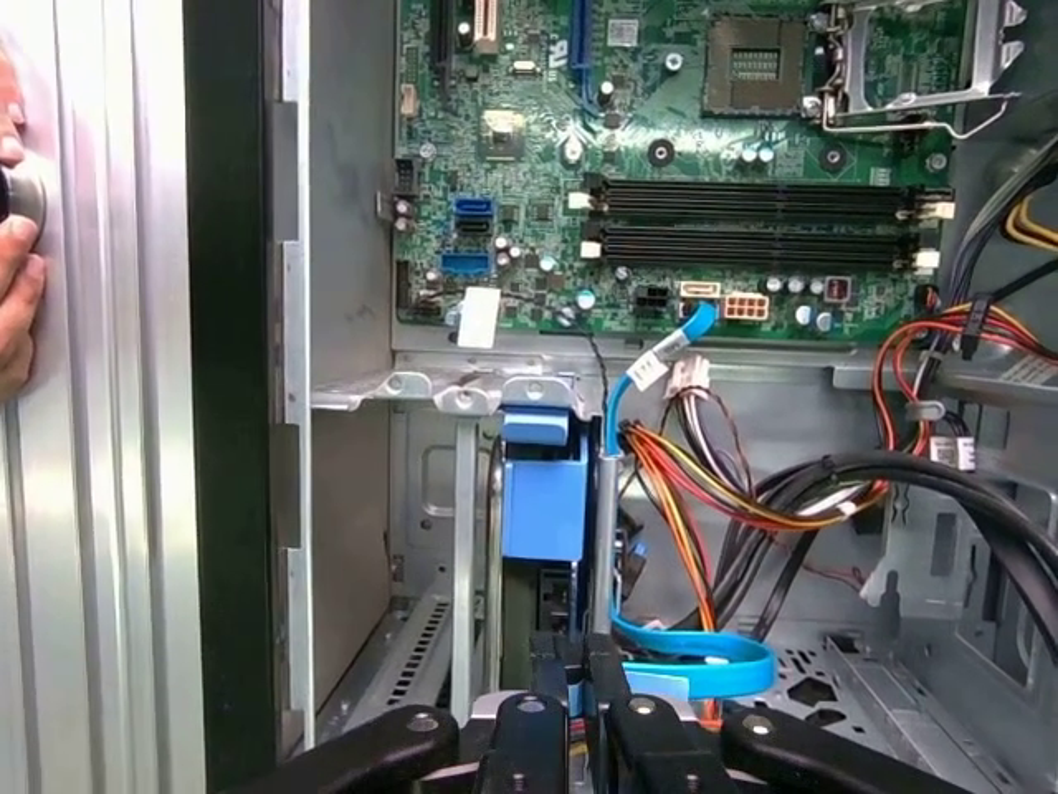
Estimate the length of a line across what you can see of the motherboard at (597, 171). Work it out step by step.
True size ≈ 24.0 cm
Edges: (394, 171), (946, 171)
Size in the image = 946 − 394 = 552 px
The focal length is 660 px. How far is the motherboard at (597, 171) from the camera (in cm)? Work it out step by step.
Depth = focal length × true size ÷ size in the image = 660 × 24.0 ÷ 552 = 28.7 cm
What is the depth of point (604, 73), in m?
0.285
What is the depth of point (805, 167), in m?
0.284
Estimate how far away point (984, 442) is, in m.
0.251
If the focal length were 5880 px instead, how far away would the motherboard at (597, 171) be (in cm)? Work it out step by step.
Depth = focal length × true size ÷ size in the image = 5880 × 24.0 ÷ 552 = 255.7 cm
